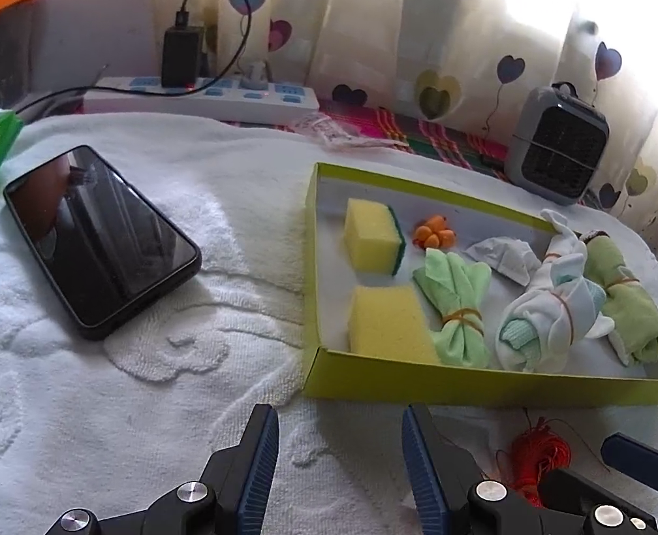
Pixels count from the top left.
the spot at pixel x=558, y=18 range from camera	39.8 cm
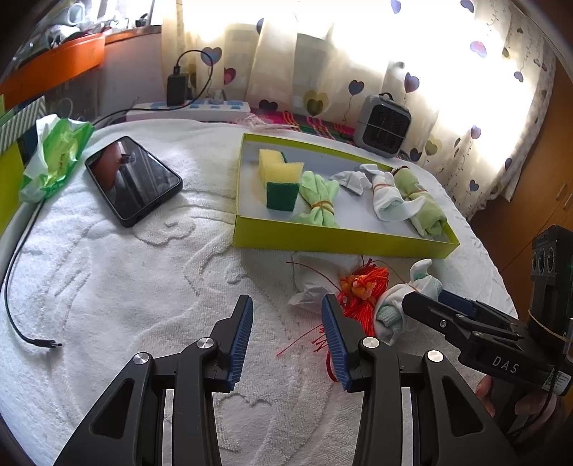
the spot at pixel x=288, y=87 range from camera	41.2 cm
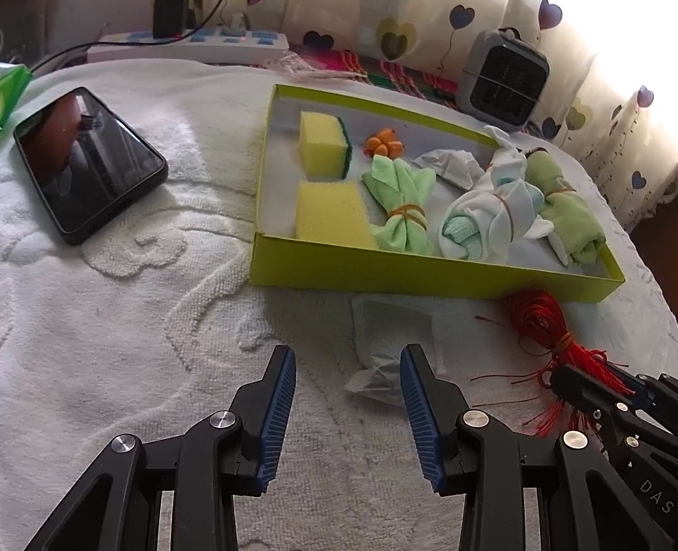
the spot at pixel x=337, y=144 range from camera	18.7 cm
